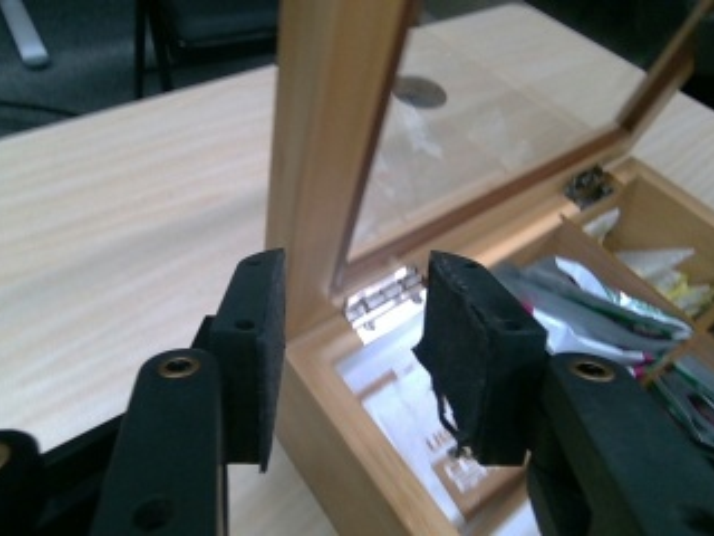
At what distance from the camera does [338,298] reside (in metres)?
0.173

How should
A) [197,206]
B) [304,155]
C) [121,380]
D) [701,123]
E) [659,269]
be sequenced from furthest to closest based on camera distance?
[701,123] > [197,206] > [659,269] > [121,380] > [304,155]

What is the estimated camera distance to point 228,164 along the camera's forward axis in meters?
0.323

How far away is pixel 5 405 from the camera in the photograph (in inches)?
7.97

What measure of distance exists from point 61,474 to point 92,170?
28.5 cm

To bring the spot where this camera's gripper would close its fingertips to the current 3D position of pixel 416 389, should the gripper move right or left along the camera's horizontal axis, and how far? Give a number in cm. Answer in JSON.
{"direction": "right", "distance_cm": 2.0}

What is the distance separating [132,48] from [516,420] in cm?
170.5

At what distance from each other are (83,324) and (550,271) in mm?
218

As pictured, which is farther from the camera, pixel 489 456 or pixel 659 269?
pixel 659 269

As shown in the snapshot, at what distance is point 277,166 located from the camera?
0.391 feet

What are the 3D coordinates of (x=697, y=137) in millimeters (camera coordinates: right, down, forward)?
(293, -113, 442)

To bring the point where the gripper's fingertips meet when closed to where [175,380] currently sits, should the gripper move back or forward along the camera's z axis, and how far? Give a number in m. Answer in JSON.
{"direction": "back", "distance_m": 0.049}

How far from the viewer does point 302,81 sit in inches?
4.27

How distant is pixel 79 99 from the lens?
1269mm

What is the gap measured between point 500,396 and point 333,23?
76mm

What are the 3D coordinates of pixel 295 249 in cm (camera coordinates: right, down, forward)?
(-1.7, -0.5, 13.0)

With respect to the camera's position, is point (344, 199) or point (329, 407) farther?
point (329, 407)

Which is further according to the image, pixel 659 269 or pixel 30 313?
pixel 659 269

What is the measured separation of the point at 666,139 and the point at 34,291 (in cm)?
48.8

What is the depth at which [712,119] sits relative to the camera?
1.529 feet

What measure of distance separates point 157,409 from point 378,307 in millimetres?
128

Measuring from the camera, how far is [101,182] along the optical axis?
293mm

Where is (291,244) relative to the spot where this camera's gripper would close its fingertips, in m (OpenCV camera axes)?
(-0.018, -0.014, 0.016)

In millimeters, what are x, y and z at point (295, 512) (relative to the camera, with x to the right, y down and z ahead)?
(-26, 103, 202)

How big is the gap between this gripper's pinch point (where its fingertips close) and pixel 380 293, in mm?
72

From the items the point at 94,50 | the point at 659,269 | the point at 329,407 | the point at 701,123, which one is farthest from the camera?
the point at 94,50

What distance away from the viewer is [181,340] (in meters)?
0.238
